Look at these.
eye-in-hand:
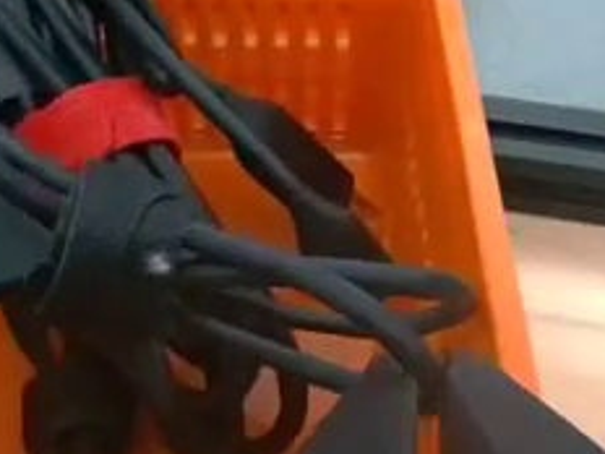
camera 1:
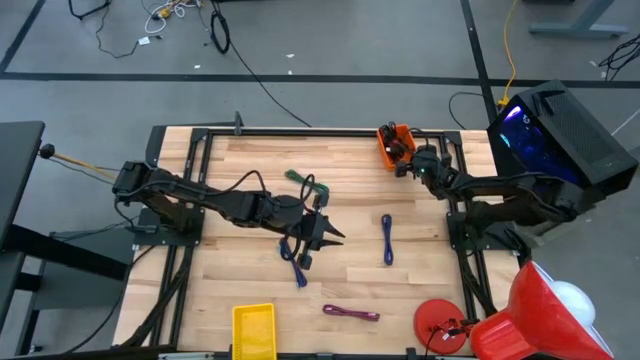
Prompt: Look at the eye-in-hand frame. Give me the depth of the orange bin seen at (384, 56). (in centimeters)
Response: 19.3

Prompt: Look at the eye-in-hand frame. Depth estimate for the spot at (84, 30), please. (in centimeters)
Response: 15.8

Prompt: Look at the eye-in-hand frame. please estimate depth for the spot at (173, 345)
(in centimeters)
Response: 13.4

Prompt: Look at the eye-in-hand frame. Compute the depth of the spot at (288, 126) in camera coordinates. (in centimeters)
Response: 16.9

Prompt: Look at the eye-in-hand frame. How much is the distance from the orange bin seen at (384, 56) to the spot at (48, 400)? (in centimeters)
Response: 10.3

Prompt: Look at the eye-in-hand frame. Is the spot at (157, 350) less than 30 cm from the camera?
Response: yes

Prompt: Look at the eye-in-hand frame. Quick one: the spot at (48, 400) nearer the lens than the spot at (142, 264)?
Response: no

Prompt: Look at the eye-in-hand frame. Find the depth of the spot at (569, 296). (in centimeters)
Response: 20.4

